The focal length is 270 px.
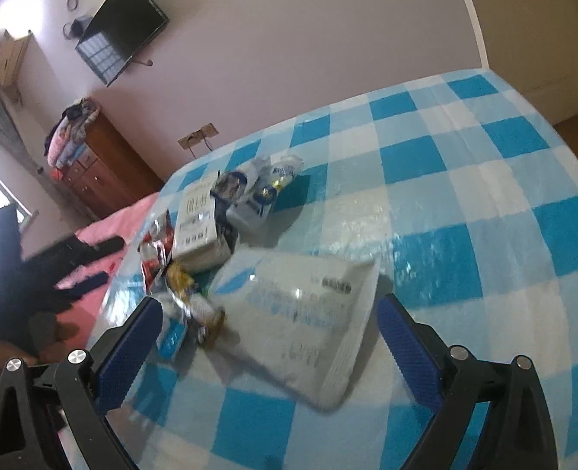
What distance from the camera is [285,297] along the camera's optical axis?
17.0 centimetres

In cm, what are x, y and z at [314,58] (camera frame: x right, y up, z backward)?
(14.0, 85.9, -109.6)

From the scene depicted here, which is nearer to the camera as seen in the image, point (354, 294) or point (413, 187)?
point (354, 294)

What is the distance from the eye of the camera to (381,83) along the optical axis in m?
1.122

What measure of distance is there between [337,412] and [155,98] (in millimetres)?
1875

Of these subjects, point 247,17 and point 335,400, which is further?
point 247,17

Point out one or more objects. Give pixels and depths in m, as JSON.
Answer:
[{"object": "desk", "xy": [486, 180], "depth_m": 0.163}, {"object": "white pouch", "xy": [304, 319], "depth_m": 0.156}]

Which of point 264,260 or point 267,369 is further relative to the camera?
point 264,260

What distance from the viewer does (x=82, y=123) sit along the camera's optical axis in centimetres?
137.3

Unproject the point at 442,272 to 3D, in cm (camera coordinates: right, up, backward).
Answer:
(9.7, -2.4, -14.7)

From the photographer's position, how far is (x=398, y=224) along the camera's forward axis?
18.6cm

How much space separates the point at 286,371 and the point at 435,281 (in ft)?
0.344

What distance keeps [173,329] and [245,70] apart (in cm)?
139.6

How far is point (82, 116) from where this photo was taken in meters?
1.369

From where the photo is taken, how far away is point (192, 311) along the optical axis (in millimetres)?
176

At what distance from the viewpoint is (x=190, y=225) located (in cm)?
26.4

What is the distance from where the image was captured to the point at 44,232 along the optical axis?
1.874m

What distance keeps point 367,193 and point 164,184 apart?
2.260 metres
